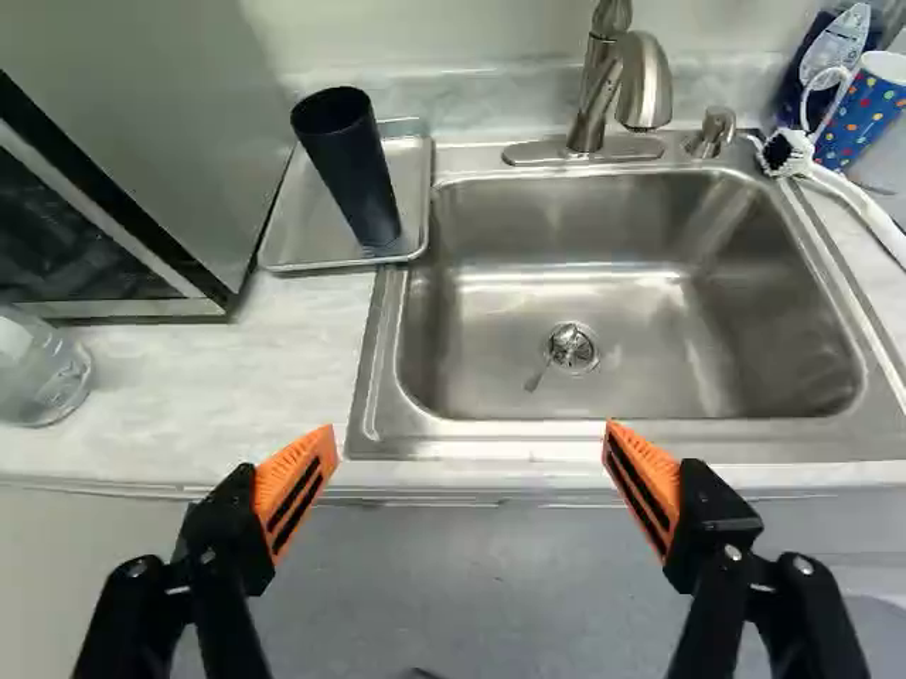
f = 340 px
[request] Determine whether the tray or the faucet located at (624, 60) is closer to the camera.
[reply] Pretty sure it's the faucet.
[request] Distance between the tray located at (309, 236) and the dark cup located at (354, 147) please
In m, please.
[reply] Approximately 0.199 m.
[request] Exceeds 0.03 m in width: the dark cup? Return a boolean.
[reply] true
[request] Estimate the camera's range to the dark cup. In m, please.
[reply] 0.353 m.
